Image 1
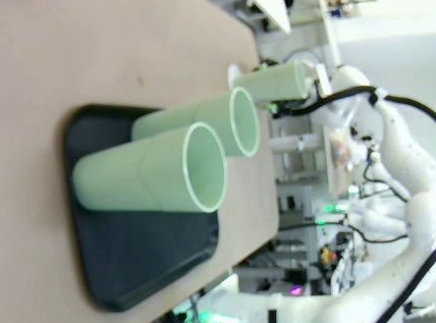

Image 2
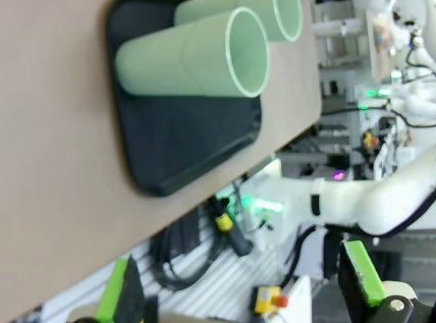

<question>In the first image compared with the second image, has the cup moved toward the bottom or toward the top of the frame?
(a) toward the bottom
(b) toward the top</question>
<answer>(a) toward the bottom</answer>
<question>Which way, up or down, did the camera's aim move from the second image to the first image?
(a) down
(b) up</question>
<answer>(b) up</answer>
